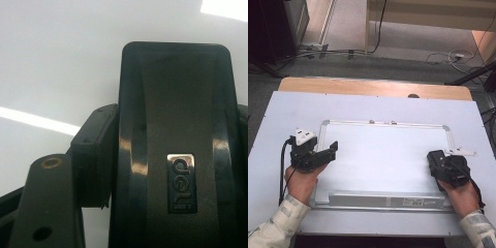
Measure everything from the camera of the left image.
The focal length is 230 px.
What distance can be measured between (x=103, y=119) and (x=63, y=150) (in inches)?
1.80

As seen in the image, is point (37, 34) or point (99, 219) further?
point (37, 34)

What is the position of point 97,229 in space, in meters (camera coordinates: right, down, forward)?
(-0.011, 0.045, 0.099)

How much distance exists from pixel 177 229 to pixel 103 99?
0.270 ft

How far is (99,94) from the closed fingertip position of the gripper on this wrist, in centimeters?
5.1

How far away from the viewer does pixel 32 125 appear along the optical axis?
130mm

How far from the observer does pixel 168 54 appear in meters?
0.10

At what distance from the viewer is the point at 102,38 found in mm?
147

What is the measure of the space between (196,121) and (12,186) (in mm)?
96

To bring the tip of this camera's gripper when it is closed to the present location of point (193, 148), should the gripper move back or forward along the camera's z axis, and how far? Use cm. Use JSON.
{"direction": "back", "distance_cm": 3.1}

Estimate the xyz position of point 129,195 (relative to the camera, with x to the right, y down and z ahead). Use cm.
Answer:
(0.2, 2.4, 7.6)

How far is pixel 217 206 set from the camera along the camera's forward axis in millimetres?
71

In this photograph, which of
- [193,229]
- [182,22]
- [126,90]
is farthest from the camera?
[182,22]

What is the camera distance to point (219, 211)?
7.0cm

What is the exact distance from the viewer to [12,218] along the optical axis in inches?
2.60

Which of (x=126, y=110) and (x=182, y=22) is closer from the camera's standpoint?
(x=126, y=110)

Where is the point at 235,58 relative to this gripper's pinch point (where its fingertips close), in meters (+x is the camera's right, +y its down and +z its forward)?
(0.043, -0.047, 0.020)

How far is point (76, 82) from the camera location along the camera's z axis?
0.450 feet

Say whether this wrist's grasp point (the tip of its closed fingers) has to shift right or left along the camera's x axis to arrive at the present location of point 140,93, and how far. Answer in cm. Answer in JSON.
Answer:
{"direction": "left", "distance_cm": 2.0}

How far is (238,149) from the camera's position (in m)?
0.08

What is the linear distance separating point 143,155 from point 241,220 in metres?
0.04

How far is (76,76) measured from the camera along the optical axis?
138mm

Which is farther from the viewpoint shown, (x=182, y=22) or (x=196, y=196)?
(x=182, y=22)

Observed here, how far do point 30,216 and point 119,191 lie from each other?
32 mm

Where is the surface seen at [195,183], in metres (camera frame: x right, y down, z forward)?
(0.025, 0.020, 0.074)

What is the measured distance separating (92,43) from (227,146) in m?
0.11

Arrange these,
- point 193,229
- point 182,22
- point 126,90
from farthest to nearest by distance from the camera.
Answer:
point 182,22, point 126,90, point 193,229
